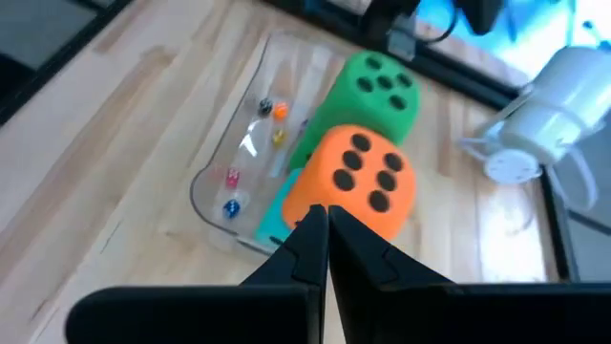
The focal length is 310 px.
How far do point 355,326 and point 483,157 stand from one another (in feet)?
1.644

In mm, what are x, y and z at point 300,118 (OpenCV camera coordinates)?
(-3, -77, 446)

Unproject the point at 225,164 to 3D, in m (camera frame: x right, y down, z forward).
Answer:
(-0.092, -0.009, 0.376)

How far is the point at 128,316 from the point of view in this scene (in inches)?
1.44

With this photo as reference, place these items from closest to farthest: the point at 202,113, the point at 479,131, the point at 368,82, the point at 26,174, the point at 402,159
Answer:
the point at 402,159
the point at 368,82
the point at 26,174
the point at 202,113
the point at 479,131

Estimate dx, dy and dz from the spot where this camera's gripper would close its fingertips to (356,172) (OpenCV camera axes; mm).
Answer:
(28, -18, 113)

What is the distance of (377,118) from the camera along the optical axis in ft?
0.861

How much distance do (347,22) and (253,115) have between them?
27.5 cm

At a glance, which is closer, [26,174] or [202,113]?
[26,174]

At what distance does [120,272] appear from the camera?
292 mm

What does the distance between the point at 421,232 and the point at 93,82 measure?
17.97 inches

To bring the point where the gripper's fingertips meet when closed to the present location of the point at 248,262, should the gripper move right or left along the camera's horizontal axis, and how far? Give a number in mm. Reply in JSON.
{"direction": "left", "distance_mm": 68}

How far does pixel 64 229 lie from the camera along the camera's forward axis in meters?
0.294

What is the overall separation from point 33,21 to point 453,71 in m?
0.661

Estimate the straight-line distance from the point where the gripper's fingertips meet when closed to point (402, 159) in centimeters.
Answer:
15.1

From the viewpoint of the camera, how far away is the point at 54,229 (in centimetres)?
29.2

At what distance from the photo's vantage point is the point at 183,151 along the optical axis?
36.8cm

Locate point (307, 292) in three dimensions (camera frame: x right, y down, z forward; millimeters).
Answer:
(1, 14, 37)

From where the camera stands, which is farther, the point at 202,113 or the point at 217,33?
the point at 217,33

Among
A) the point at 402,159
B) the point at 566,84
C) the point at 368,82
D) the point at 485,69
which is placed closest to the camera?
the point at 402,159

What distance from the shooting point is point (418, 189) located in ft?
1.475

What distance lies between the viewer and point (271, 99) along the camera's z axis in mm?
446

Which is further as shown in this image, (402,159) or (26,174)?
(26,174)

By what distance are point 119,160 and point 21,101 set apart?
0.123 metres

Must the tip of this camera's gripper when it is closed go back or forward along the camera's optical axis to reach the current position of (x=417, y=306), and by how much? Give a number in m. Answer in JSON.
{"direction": "back", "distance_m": 0.068}

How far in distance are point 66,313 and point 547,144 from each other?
1.971ft

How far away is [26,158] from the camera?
12.32 inches
